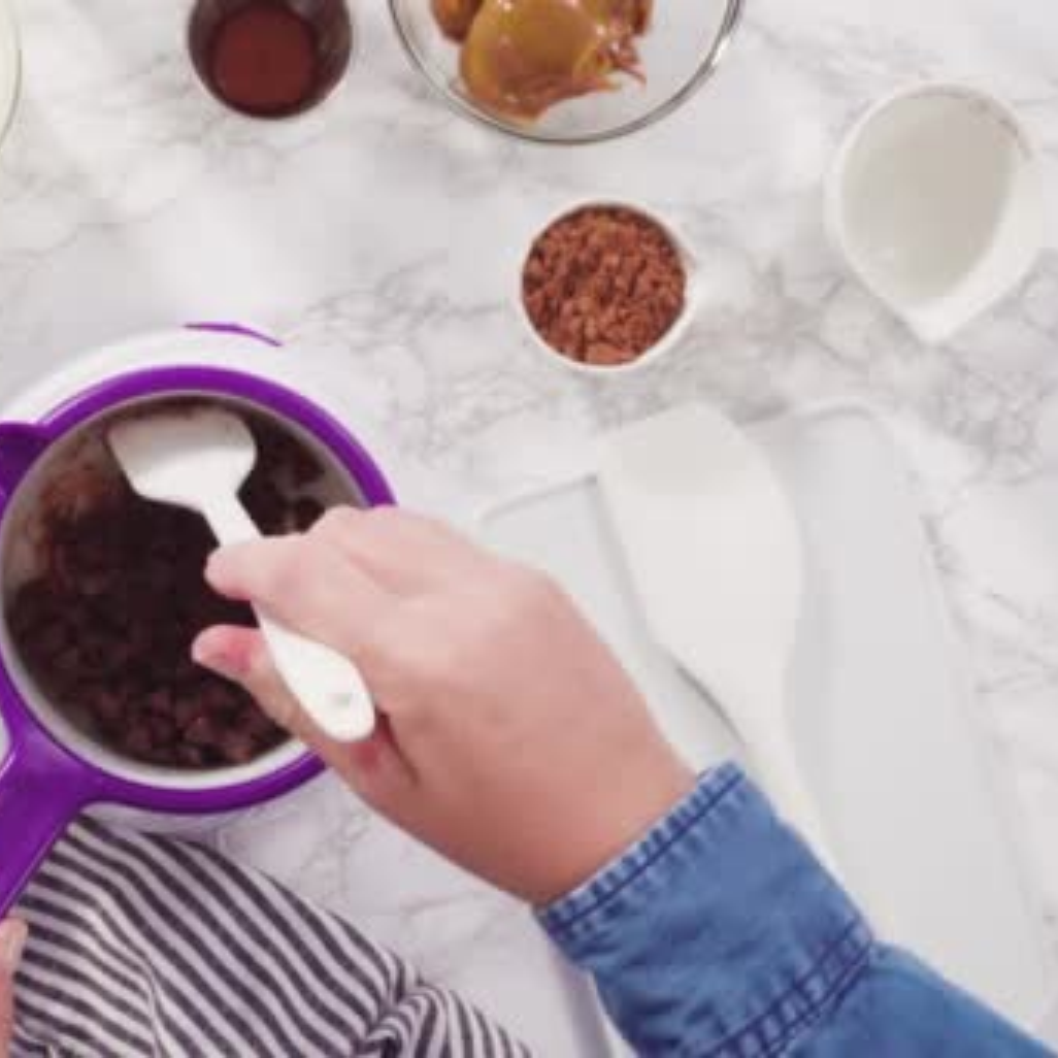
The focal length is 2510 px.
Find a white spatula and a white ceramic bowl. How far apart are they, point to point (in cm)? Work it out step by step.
White spatula: pixel (719, 580), depth ≈ 89.2 cm
White ceramic bowl: pixel (935, 205), depth ≈ 90.5 cm
Difference in the image plane ≈ 15.7 cm
Depth difference = 90.5 - 89.2 = 1.3 cm
Total distance = √(difference in the image plane² + depth difference²) = √(15.7² + 1.3²) = 15.8 cm
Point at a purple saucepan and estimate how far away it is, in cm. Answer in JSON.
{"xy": [32, 719], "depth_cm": 78.7}
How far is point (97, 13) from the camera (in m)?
0.91
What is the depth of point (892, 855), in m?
0.91
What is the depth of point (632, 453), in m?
0.89
